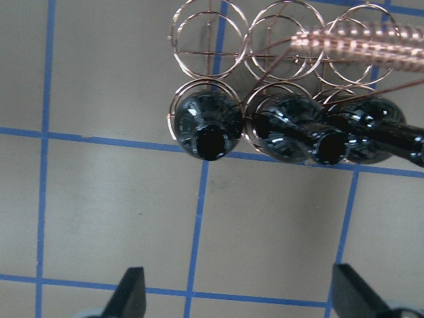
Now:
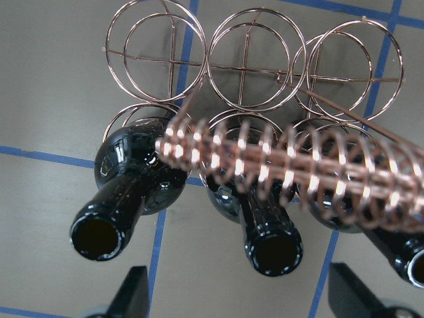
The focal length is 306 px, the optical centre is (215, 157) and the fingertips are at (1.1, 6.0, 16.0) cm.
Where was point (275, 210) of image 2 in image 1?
[324, 126]
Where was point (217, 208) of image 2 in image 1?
[270, 152]
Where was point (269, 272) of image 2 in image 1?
[327, 162]
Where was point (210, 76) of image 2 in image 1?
[248, 57]
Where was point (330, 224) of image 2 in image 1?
[355, 158]
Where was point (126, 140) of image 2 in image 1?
[194, 102]
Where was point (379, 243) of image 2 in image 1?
[396, 149]
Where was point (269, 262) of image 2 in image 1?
[328, 153]
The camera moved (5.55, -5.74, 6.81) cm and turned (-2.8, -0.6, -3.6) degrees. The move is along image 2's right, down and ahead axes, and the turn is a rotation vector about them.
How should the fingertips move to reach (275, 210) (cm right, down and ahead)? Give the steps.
Match in image 1: (324, 126)
Lens distortion: small
Without the rotation = (324, 126) rotated by (2.8, 0.6, 3.6) degrees = (330, 118)
Shift in y = 118 - 210 = -92 px
Pixels from centre = 118 - 157 = -39 px
Depth = (focal length × move down - pixels from centre × move ahead) / shift = (306 × (-5.74) - (-39) × 6.81) / (-92) = (-1756.44 - (-265.59)) / (-92) = -1490.85 / (-92) = 16.2 cm
Right of the camera = (x - centre x) × depth / focal length = (275 - 215) × 16.2 / 306 = 3.2 cm
Down from the camera = (y - centre y) × depth / focal length = (210 - 157) × 16.2 / 306 = 2.8 cm
From the fingertips = (right, down, depth) - fingertips = (3.2, 2.8, 16.2) - (1.1, 6.0, 16.0) = (2.1, -3.2, 0.2) cm
Between the fingers? no
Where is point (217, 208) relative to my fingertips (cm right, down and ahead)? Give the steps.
Match in image 1: (270, 152)
Lens distortion: small
Without the rotation = (270, 152) rotated by (2.8, 0.6, 3.6) degrees = (274, 141)
Shift in y = 141 - 208 = -67 px
Pixels from centre = 141 - 157 = -16 px
Depth = (focal length × move down - pixels from centre × move ahead) / shift = (306 × (-5.74) - (-16) × 6.81) / (-67) = (-1756.44 - (-108.96)) / (-67) = -1647.48 / (-67) = 24.6 cm
Right of the camera = (x - centre x) × depth / focal length = (217 - 215) × 24.6 / 306 = 0.2 cm
Down from the camera = (y - centre y) × depth / focal length = (208 - 157) × 24.6 / 306 = 4.1 cm
From the fingertips = (right, down, depth) - fingertips = (0.2, 4.1, 24.6) - (1.1, 6.0, 16.0) = (-0.9, -1.9, 8.6) cm
Between the fingers? no
